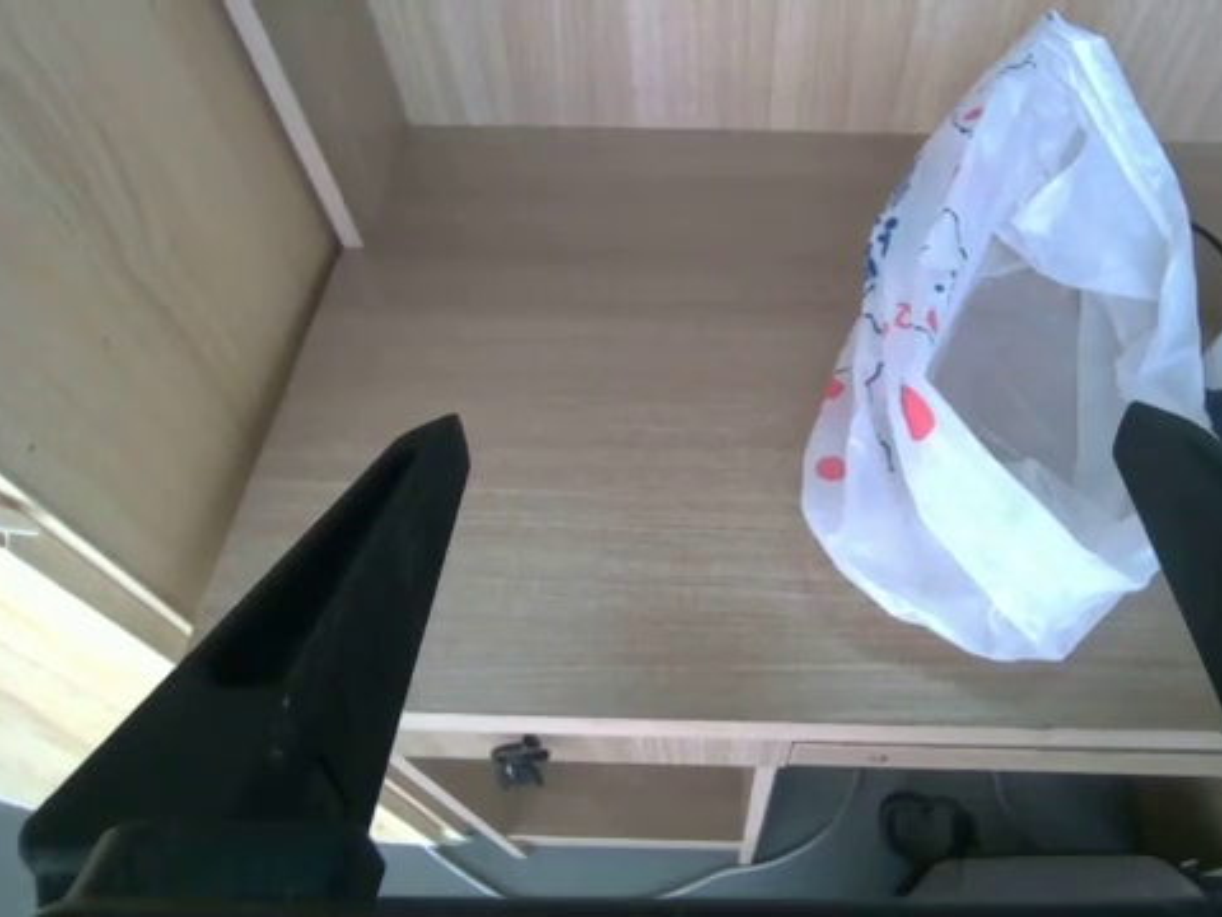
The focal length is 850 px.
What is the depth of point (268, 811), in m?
0.07
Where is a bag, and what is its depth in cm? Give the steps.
Location: (1024, 329)
Edge pixels: (865, 290), (1202, 389)
Apparent span = √((1202 - 865)² + (389 - 290)²) = 351 px
Physical span ≈ 20.1 cm
Distance from the camera = focal length · physical span / apparent span = 850 · 20.1 / 351 = 48.7 cm
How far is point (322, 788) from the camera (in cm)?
8.4
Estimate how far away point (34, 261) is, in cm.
35.3
